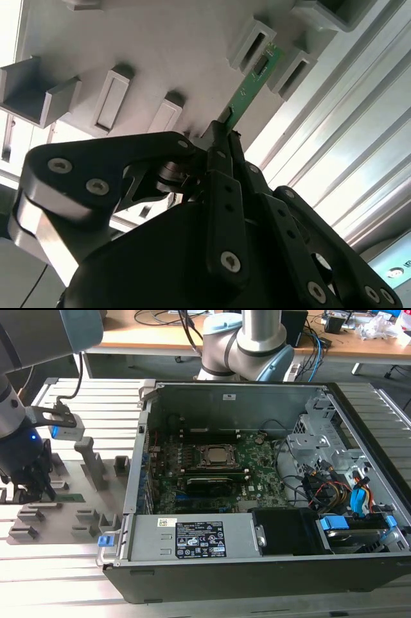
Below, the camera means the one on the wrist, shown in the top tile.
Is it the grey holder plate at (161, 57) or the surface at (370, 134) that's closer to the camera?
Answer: The grey holder plate at (161, 57), by the look of it.
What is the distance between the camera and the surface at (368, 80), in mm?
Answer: Estimated at 209mm.
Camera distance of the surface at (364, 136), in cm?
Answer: Its depth is about 23.6cm.
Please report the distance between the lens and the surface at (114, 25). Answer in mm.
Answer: I'd say 191mm.
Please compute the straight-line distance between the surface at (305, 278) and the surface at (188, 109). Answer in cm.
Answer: roughly 17.4cm
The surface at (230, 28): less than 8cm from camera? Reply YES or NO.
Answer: NO
